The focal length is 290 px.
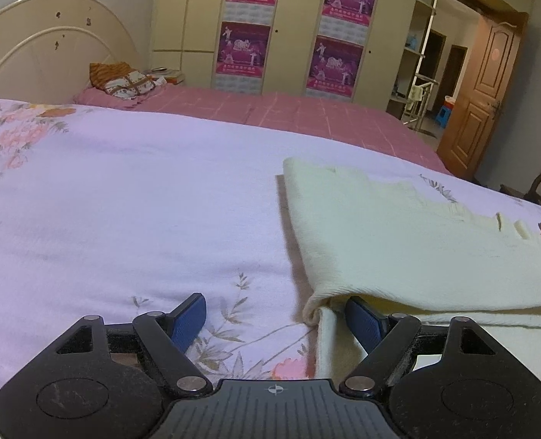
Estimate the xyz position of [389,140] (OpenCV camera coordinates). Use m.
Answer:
(0.570, -0.387, 1.272)

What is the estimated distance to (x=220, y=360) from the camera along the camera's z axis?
120 mm

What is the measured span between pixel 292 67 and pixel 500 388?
7.887ft

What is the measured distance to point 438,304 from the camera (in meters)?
0.134

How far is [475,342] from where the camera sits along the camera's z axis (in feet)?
0.232

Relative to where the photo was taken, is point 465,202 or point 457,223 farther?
point 465,202

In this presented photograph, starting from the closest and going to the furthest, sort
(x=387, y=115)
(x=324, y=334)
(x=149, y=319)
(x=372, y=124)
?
(x=149, y=319) → (x=324, y=334) → (x=372, y=124) → (x=387, y=115)

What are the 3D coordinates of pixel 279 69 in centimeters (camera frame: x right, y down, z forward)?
(6.5, -121.0, 209.4)

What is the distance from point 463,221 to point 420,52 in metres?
2.825

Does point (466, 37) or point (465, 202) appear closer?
point (465, 202)

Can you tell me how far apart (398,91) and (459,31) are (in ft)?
11.497

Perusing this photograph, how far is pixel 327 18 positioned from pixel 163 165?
2258mm

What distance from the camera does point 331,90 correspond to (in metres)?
2.183

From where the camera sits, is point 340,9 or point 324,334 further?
point 340,9

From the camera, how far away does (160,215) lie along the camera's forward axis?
7.32 inches

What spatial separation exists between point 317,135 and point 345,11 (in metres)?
1.489

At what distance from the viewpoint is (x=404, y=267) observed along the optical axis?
0.156 m

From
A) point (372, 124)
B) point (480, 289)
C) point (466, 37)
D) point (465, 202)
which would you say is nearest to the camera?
point (480, 289)

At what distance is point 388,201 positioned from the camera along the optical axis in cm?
22.3

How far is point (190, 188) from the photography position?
8.46 inches

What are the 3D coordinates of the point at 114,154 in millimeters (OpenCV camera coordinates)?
(-147, -62, 237)

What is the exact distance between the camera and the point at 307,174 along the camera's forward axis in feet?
0.732

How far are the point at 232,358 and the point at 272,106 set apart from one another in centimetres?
140.4
